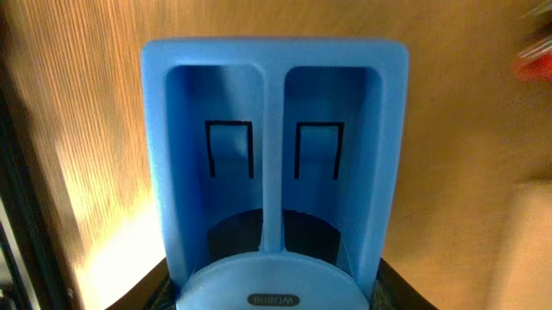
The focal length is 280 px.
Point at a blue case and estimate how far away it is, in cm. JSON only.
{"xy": [274, 112], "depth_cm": 5.8}
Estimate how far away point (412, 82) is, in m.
0.13
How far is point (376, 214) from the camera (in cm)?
6.4
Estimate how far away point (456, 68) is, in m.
0.13
